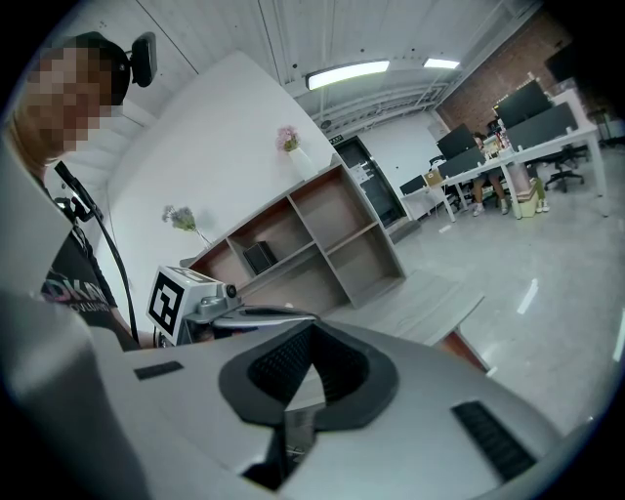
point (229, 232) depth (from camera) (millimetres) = 509
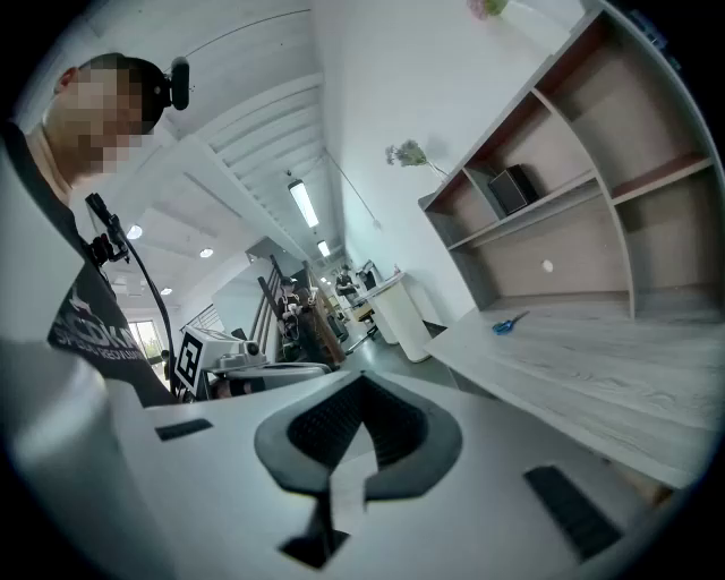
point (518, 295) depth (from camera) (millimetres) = 549
